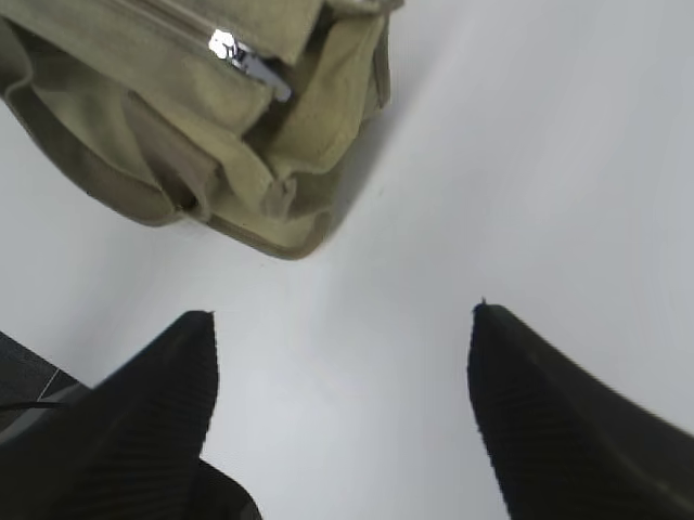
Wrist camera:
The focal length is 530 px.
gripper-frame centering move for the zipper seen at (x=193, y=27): left: 6 centimeters, then up: 6 centimeters
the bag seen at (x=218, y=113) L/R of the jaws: left
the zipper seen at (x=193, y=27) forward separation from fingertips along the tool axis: 15 centimeters
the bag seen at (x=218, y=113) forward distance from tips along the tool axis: 13 centimeters
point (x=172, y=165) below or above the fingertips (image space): above
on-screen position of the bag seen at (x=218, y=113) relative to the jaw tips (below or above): above
